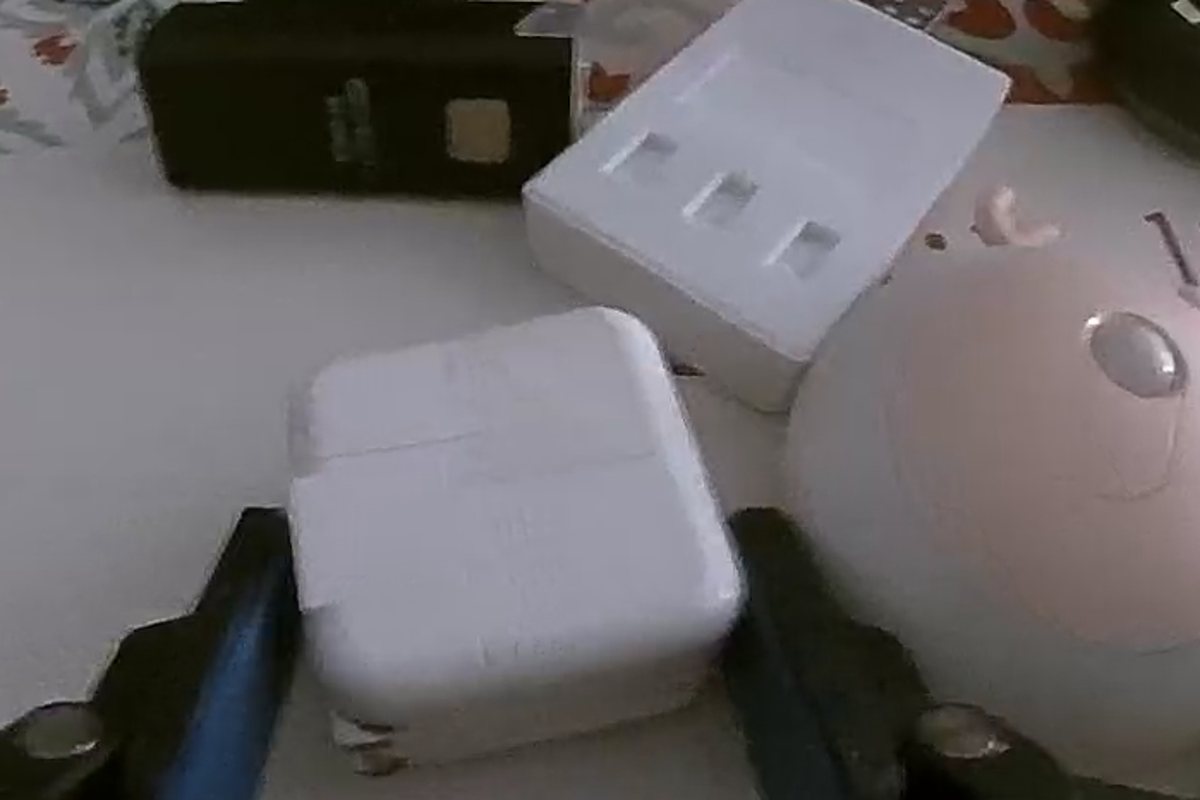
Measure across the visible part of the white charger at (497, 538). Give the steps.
Real span ≈ 4.3 cm
Endpoints: (297, 581), (714, 492)
Span in pixels = √((714 − 297)² + (581 − 492)²) = 426 px
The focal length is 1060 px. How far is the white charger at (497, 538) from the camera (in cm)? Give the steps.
Distance from the camera = focal length × real span ÷ span in pixels = 1060 × 4.3 ÷ 426 = 10.7 cm
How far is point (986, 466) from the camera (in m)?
0.103
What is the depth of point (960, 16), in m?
0.201
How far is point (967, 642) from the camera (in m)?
0.097
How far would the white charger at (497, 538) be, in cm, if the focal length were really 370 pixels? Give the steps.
Distance from the camera = focal length × real span ÷ span in pixels = 370 × 4.3 ÷ 426 = 3.7 cm
